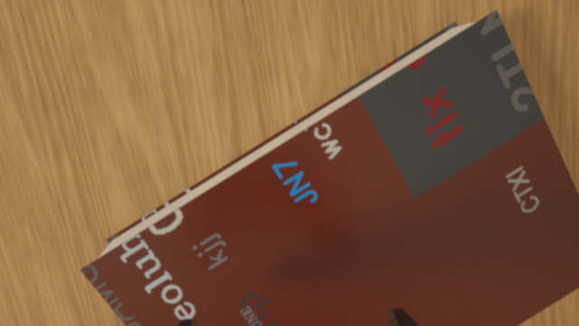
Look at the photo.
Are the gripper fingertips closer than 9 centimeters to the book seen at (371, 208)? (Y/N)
Y
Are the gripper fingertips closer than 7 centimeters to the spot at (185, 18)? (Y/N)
N
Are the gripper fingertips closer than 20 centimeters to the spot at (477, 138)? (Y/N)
Y
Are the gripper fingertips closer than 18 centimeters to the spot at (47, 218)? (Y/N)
Y
